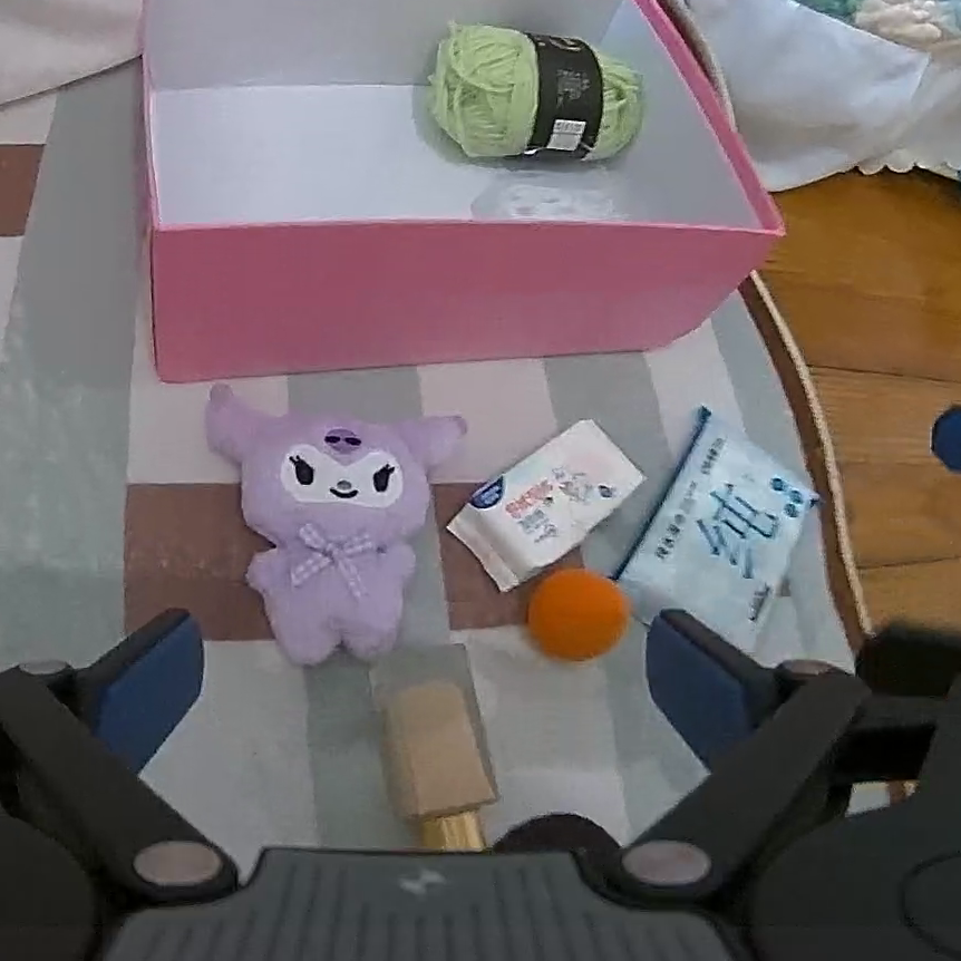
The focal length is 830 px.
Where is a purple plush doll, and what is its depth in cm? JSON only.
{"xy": [336, 526], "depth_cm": 31.1}
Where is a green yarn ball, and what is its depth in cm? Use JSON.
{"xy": [537, 91], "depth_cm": 41.8}
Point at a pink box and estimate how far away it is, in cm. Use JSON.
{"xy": [432, 291], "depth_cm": 33.6}
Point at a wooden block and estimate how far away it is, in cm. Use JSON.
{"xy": [440, 749], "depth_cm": 28.4}
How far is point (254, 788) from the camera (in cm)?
28.8
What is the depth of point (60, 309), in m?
0.361
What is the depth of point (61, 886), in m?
0.055
